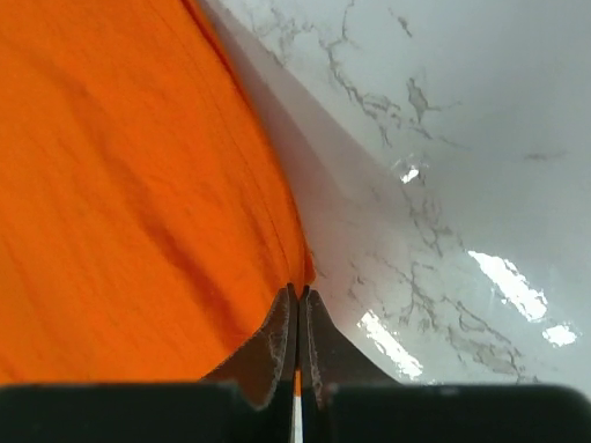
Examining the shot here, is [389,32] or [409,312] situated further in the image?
[409,312]

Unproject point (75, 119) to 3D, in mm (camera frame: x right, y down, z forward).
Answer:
(-112, -52, 233)

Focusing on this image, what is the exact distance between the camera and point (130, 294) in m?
0.267

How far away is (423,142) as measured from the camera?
0.146 meters

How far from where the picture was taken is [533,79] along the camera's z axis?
0.402 feet

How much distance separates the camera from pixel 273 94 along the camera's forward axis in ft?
0.558

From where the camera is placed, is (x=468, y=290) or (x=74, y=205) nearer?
(x=468, y=290)

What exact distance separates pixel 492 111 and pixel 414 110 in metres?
0.023

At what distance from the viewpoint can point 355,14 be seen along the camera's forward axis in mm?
142

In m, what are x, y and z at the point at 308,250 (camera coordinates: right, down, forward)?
(0.005, 0.012, 0.189)

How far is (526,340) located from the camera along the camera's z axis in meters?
0.152

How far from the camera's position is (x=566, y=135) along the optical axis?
12.3 centimetres

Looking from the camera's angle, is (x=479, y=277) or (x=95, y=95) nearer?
(x=479, y=277)

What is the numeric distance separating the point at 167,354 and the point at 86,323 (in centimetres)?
8.2

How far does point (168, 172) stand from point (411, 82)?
11.8 centimetres

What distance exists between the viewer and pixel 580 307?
138mm

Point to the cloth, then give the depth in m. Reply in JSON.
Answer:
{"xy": [100, 189], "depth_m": 0.243}

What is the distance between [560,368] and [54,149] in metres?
0.264
